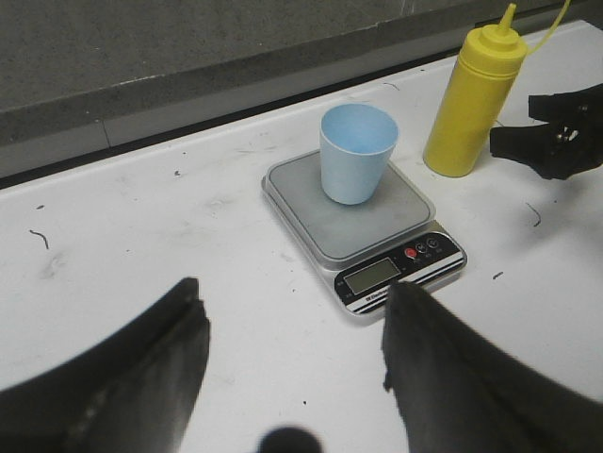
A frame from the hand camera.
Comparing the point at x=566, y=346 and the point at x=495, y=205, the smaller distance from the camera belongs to the point at x=566, y=346.
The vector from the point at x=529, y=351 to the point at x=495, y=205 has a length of 18.3 cm.
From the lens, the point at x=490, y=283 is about 47.2 cm away.
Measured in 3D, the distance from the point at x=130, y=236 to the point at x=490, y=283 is 37.3 cm.
